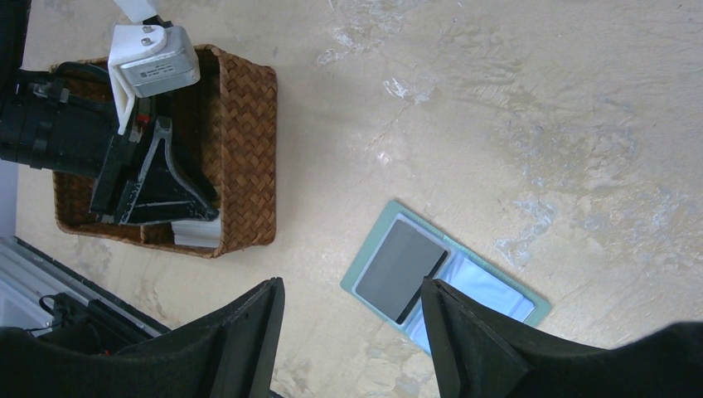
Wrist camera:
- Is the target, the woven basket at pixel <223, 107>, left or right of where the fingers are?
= left
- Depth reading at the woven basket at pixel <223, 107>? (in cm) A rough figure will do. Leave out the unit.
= 31
